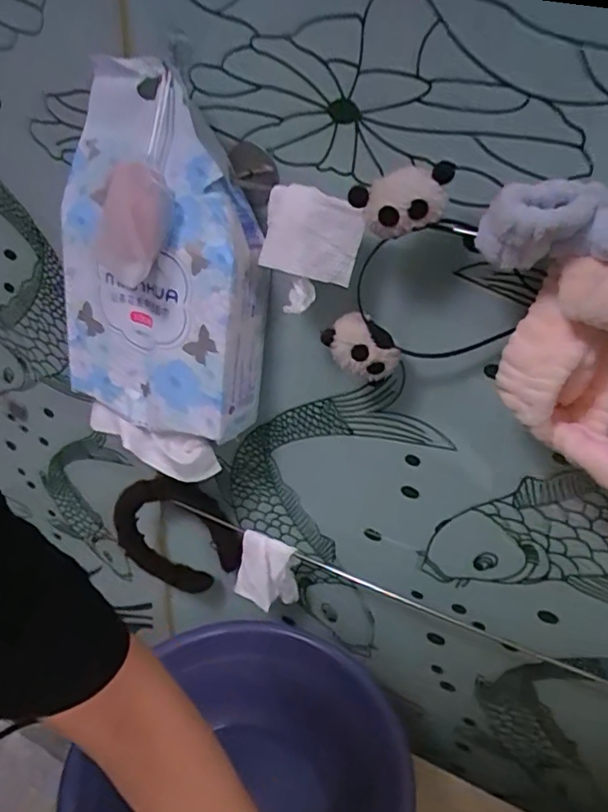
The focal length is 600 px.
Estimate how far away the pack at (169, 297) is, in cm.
59.3
